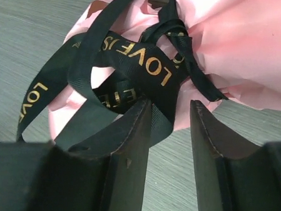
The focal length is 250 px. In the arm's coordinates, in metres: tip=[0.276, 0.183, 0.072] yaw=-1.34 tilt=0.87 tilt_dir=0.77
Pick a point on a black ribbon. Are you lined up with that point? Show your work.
Black ribbon: at (149, 66)
Spot straight below the gripper: (169, 105)
Gap right in the image ≈ -0.006 m
Gap up in the image ≈ 0.024 m
Image right, in the arm's axes = (cos(yaw), sin(yaw)) = (cos(-1.34), sin(-1.34)) = (0.229, -0.973)
Image up, in the arm's axes = (-sin(yaw), cos(yaw)) = (0.973, 0.229)
Move = gap right · image right + gap up · image up = -0.006 · (0.229, -0.973) + 0.024 · (0.973, 0.229) = (0.022, 0.011) m
Goal = tip + move = (0.276, 0.183) + (0.022, 0.011) = (0.298, 0.194) m
Length of the move = √(0.022² + 0.011²) = 0.025 m
Lined up (within 0.02 m)? 0.025 ≥ 0.02, so no
